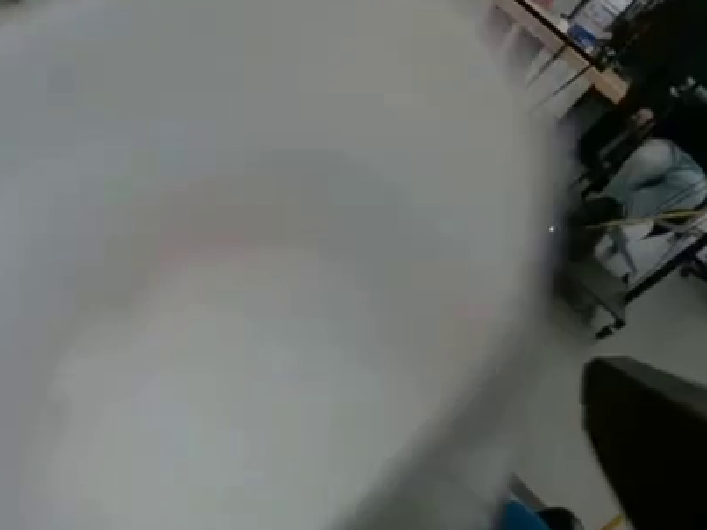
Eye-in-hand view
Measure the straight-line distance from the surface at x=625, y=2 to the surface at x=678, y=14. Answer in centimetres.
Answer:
19.3 centimetres
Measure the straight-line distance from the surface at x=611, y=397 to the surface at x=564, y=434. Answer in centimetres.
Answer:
209.9 centimetres
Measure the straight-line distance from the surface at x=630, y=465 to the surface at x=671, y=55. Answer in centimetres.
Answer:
237.7 centimetres
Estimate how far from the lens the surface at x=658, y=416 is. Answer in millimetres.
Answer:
84 millimetres
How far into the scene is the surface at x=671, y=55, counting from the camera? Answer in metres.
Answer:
2.063 metres
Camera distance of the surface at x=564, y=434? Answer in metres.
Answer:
1.997 metres
